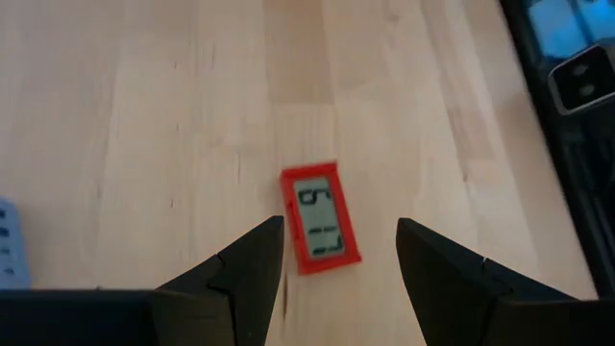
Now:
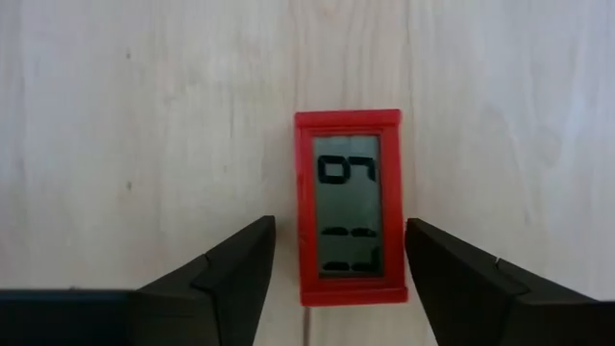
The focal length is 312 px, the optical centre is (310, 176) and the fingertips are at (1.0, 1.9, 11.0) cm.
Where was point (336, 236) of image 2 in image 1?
[316, 232]
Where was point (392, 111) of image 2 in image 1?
[332, 163]
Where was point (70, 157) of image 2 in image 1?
[134, 184]
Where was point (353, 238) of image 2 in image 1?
[325, 233]
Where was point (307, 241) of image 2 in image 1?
[300, 239]
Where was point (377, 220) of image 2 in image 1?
[335, 221]
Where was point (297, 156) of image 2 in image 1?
[286, 192]
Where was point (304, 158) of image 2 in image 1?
[290, 192]
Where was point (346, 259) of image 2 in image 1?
[324, 245]
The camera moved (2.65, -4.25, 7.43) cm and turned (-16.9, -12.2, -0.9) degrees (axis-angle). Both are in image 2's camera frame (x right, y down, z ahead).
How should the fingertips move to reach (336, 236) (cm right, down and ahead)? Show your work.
In image 1: (316, 232)
Lens distortion: small
Without the rotation = (316, 232) rotated by (16.9, 12.2, 0.9) degrees = (384, 140)
Disparity in y = 140 - 236 = -96 px
Pixels from centre = 140 - 176 = -36 px
Depth = (focal length * move down - pixels from centre * move ahead) / disparity = (312 * (-4.25) - (-36) * 7.43) / (-96) = (-1326 - (-267.48)) / (-96) = -1058.52 / (-96) = 11.0 cm
Right of the camera = (x - centre x) * depth / focal length = (336 - 310) * 11.0 / 312 = 0.9 cm
Down from the camera = (y - centre y) * depth / focal length = (236 - 176) * 11.0 / 312 = 2.1 cm
Offset = (right, down, depth) - fingertips = (0.9, 2.1, 11.0) - (1.0, 1.9, 11.0) = (-0.1, 0.2, 0.0) cm
If I closed now, would that point be between the fingertips? yes
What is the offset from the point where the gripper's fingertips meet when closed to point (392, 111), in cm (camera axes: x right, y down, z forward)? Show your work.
In image 1: (332, 163)
Lens distortion: small
Without the rotation = (332, 163) rotated by (16.9, 12.2, 0.9) degrees = (406, 65)
Disparity in y = 65 - 111 = -46 px
Pixels from centre = 65 - 176 = -111 px
Depth = (focal length * move down - pixels from centre * move ahead) / disparity = (312 * (-4.25) - (-111) * 7.43) / (-46) = (-1326 - (-824.73)) / (-46) = -501.27 / (-46) = 10.9 cm
Right of the camera = (x - centre x) * depth / focal length = (392 - 310) * 10.9 / 312 = 2.9 cm
Down from the camera = (y - centre y) * depth / focal length = (111 - 176) * 10.9 / 312 = -2.3 cm
Offset = (right, down, depth) - fingertips = (2.9, -2.3, 10.9) - (1.0, 1.9, 11.0) = (1.9, -4.2, -0.1) cm
If I closed now, would that point be between the fingertips? no
